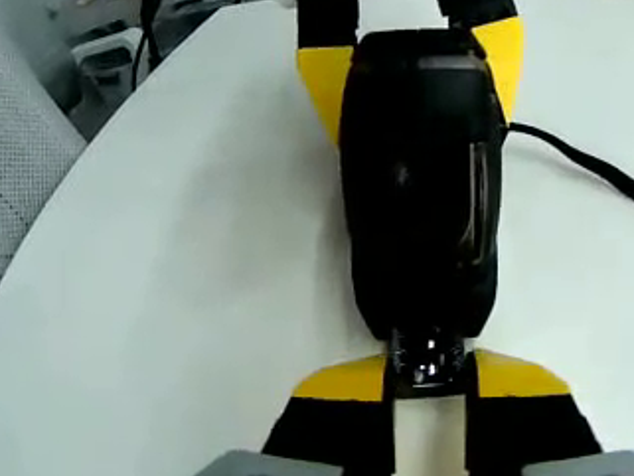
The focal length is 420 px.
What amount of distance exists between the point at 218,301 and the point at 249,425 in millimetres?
56

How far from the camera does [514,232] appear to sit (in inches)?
6.38

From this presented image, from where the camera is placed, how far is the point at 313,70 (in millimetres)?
138

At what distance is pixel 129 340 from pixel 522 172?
20.0 cm

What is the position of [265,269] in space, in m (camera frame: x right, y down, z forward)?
(-0.022, 0.014, 0.180)

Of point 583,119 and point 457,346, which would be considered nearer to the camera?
point 457,346

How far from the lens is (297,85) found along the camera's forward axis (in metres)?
0.276

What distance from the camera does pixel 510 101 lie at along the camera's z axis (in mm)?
140

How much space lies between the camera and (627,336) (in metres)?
0.119

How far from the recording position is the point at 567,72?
0.231 metres

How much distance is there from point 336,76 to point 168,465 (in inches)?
6.07

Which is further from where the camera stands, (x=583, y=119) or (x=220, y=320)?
(x=583, y=119)

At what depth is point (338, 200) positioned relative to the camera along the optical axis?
0.645ft

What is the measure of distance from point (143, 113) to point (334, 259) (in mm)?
216

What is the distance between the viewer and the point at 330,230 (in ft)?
0.611

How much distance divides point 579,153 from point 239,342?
177mm

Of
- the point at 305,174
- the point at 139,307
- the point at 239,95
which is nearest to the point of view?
the point at 139,307

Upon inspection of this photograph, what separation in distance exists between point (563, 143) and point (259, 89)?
20.5 cm

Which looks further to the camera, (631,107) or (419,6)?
(419,6)

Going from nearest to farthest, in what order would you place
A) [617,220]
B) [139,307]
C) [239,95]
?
[617,220] < [139,307] < [239,95]

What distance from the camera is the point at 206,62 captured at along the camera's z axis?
34.0cm

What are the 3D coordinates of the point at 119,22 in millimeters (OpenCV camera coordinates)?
(-657, -598, 1069)

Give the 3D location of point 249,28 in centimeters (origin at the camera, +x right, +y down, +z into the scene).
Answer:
(-7.7, -20.0, 37.6)
